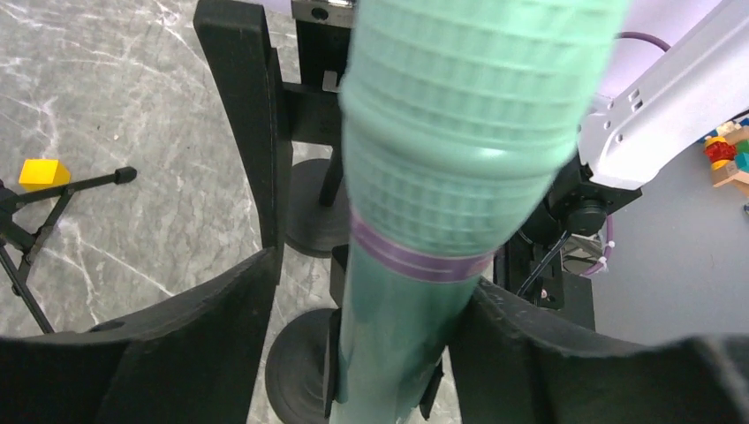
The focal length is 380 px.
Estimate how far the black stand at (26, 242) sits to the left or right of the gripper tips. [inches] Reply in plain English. Close to 11.0in left.
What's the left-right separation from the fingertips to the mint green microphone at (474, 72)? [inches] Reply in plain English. Just about 0.8in right.
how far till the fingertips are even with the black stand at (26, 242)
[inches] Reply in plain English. 3.7in.
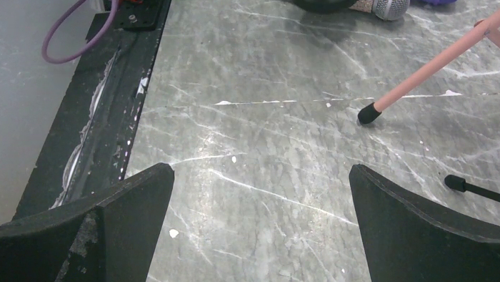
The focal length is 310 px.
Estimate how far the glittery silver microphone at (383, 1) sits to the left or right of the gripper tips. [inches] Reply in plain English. Close to 6.7in right.
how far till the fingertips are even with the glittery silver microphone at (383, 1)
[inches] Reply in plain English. 14.1in.
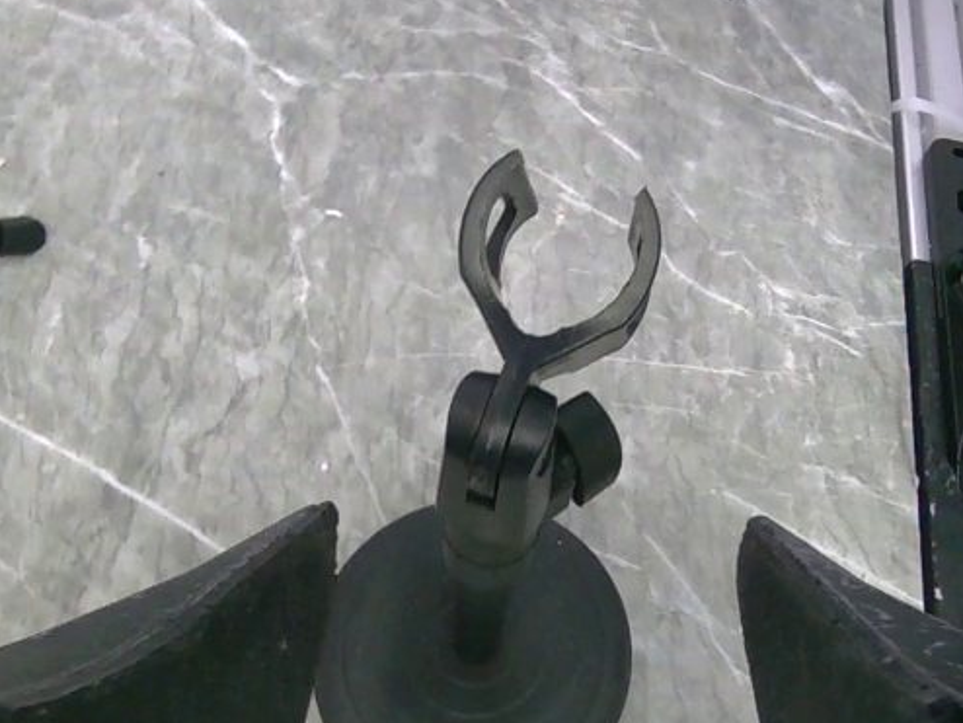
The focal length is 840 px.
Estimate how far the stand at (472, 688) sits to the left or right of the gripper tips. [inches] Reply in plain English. Close to 1.1in left.
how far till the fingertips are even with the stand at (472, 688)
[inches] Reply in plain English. 1.3in.
